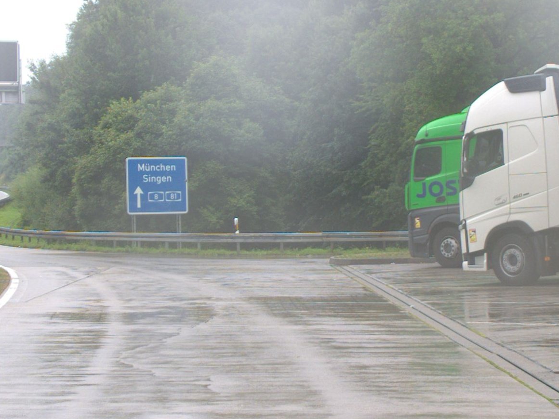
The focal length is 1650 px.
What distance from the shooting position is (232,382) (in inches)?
569

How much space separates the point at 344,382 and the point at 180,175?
52484mm

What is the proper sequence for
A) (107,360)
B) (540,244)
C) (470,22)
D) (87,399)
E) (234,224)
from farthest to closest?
(234,224)
(470,22)
(540,244)
(107,360)
(87,399)

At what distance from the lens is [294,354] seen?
57.0 ft

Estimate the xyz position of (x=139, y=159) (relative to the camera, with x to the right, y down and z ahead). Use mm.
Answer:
(-5641, -2014, 66222)

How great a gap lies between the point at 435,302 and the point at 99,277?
40.1 feet

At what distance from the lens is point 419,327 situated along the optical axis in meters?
21.7

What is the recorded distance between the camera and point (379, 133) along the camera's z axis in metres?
79.6

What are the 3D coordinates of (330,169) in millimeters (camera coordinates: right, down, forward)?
(2447, -1942, 80085)

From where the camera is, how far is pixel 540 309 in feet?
98.8

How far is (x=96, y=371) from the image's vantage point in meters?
15.3

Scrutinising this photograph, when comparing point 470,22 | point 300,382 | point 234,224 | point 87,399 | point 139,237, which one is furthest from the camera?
point 234,224

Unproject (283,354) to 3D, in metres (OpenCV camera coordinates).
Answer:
(0.04, 1.51, 17.27)

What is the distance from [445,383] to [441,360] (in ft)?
5.45

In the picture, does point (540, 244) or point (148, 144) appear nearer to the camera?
point (540, 244)

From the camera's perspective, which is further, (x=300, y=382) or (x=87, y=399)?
(x=300, y=382)

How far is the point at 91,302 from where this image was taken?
26735 mm

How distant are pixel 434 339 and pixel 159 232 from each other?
52729mm

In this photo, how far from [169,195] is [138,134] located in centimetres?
639

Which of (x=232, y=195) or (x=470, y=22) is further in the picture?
(x=232, y=195)

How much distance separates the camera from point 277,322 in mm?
22297

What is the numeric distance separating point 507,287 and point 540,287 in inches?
27.6

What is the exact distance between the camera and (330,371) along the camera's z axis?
51.3 feet
